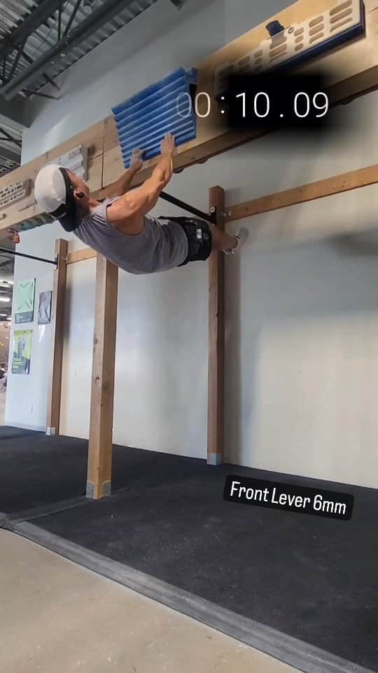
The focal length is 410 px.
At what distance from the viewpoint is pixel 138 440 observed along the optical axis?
4.28m

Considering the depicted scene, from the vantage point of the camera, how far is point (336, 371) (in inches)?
122

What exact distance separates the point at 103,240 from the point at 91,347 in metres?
2.80

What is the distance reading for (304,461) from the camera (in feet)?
10.4

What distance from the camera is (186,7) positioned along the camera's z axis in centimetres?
427

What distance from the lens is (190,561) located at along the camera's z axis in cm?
176

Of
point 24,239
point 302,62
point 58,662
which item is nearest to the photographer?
point 58,662

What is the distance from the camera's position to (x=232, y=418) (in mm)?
3611

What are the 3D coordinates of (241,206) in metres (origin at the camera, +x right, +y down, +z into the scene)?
(0.48, -1.19, 3.71)

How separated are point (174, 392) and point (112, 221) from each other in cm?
222

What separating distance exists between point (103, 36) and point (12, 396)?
4.94 metres

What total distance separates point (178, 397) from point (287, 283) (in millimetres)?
1522

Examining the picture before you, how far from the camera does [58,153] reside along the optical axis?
3.08 meters

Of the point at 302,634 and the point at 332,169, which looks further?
the point at 332,169

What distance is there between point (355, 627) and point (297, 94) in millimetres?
2147

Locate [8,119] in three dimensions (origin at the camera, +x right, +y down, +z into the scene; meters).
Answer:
(-2.76, -3.31, 6.19)

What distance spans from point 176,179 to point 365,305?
2420 millimetres

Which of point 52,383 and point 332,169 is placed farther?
point 52,383

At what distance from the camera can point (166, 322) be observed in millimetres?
4195

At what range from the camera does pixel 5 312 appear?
62.0 feet

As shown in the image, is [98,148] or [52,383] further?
[52,383]

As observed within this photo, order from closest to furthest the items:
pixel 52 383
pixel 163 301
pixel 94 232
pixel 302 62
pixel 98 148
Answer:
pixel 302 62, pixel 94 232, pixel 98 148, pixel 163 301, pixel 52 383

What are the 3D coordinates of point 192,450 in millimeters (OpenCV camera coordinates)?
(37, 1081, 3852)
